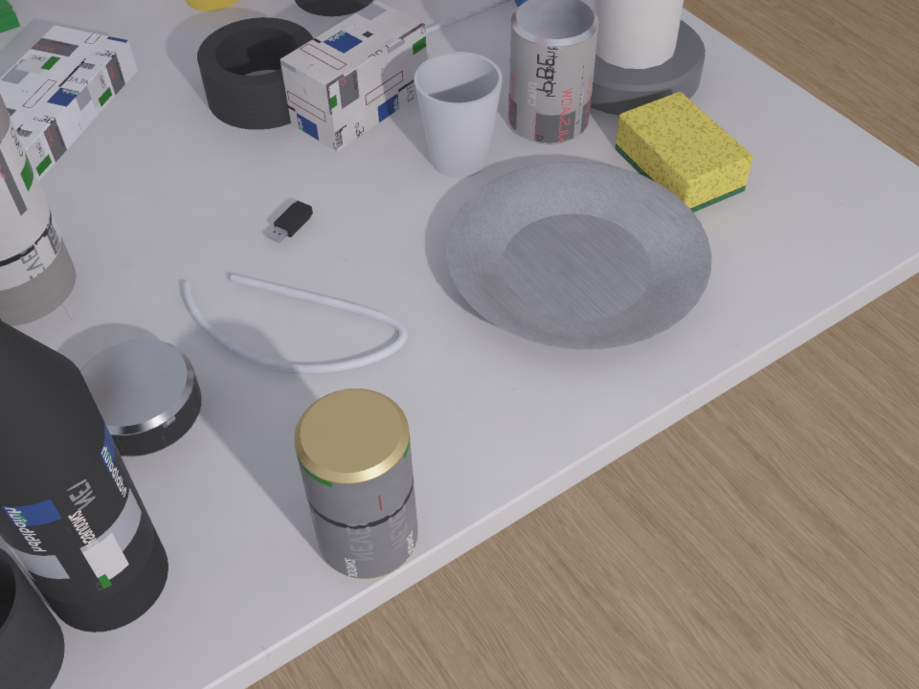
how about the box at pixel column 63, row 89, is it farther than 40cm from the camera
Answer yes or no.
Yes

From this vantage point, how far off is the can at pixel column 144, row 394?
72.2cm

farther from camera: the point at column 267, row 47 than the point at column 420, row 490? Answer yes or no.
Yes

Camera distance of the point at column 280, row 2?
109.6cm

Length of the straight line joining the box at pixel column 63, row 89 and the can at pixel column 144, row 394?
37.5cm

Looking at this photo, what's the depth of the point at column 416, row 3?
109.1cm

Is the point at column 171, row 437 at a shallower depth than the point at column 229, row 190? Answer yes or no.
Yes

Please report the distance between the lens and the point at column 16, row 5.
110.0cm

